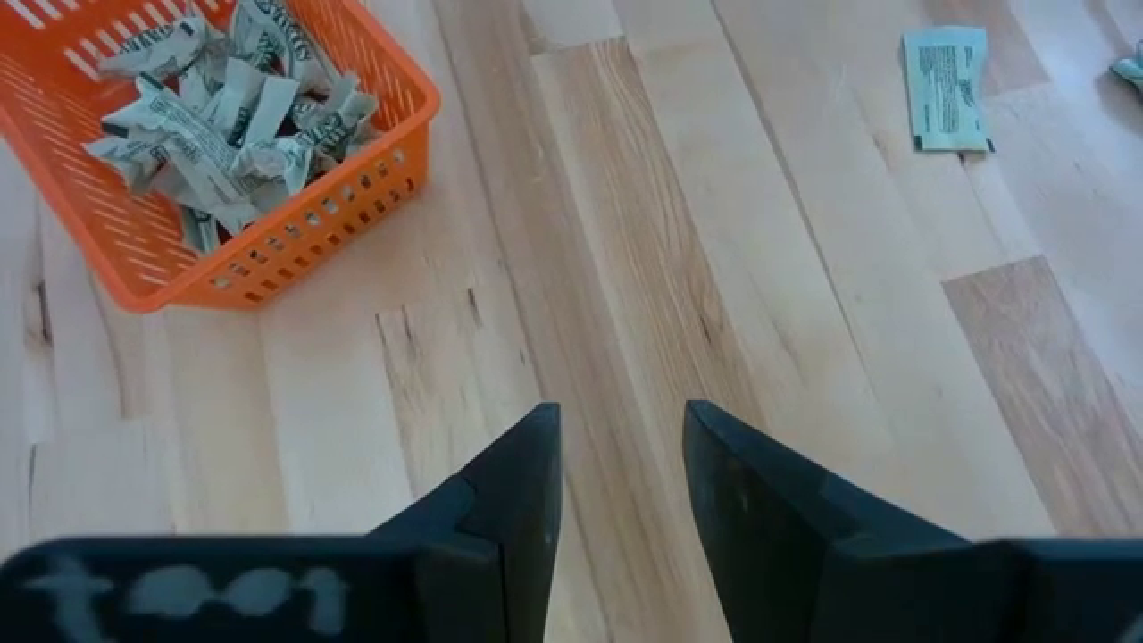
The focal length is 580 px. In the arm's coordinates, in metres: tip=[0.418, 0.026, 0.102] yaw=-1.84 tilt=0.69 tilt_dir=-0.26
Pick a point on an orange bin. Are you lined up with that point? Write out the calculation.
Orange bin: at (61, 34)
Spot straight below the gripper: (608, 478)
Gap right in the picture ≈ -0.211 m
Gap up in the picture ≈ 0.163 m
Picture right, in the arm's axes = (cos(yaw), sin(yaw)) = (cos(-1.84), sin(-1.84)) = (-0.266, -0.964)
Picture up, in the arm's axes = (-sin(yaw), cos(yaw)) = (0.964, -0.266)
Move = gap right × picture right + gap up × picture up = -0.211 × (-0.266, -0.964) + 0.163 × (0.964, -0.266) = (0.213, 0.160) m
Target = tip + move = (0.418, 0.026) + (0.213, 0.160) = (0.631, 0.186) m
Length of the move = √(0.213² + 0.160²) = 0.266 m
Lined up (within 0.02 m)? 0.266 ≥ 0.02, so no
